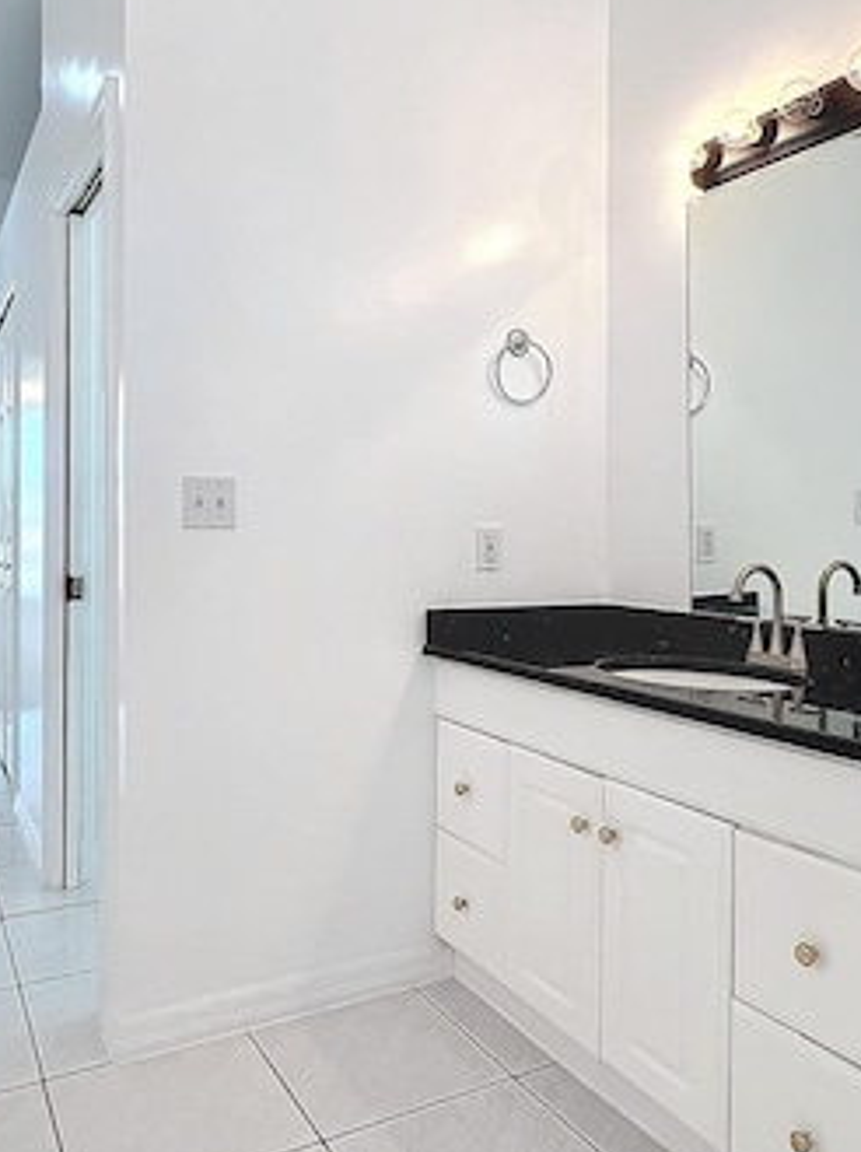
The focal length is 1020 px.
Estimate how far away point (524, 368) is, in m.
2.52
